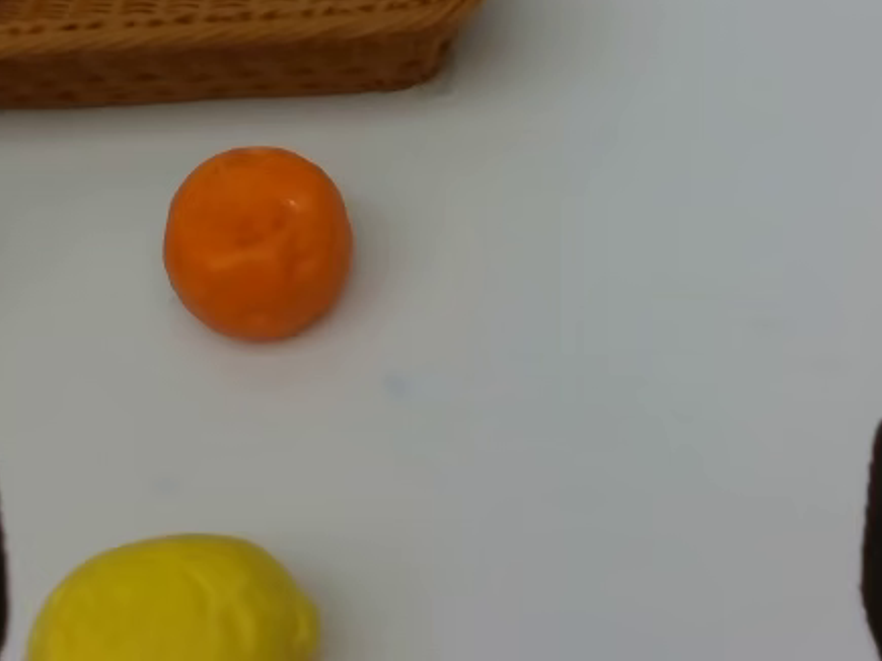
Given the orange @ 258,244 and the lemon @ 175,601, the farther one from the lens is the orange.
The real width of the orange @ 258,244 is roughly 0.069 m.
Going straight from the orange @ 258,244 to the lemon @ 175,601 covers 0.137 m.
